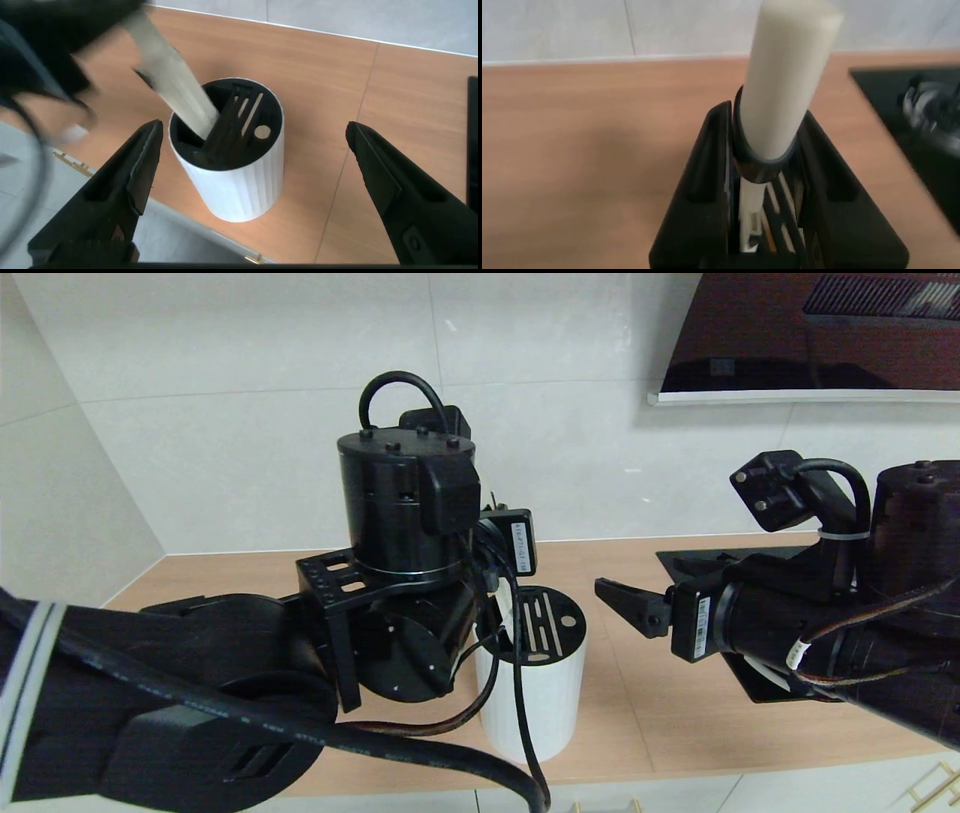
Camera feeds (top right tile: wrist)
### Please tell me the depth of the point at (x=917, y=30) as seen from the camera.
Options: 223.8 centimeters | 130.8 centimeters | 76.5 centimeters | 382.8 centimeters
76.5 centimeters

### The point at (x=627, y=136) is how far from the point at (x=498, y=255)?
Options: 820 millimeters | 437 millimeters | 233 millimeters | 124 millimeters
233 millimeters

